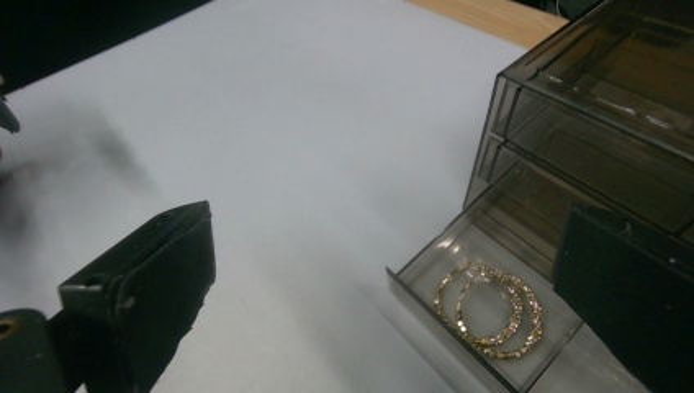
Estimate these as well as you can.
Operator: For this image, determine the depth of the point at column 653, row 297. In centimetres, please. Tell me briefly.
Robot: It's roughly 6.3 centimeters from the lens.
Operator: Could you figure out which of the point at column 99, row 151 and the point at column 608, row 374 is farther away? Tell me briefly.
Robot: The point at column 99, row 151, I'd say.
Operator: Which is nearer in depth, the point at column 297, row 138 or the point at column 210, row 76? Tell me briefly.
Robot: Should be the point at column 297, row 138.
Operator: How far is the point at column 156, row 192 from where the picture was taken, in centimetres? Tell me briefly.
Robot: The depth is 27.1 centimeters.
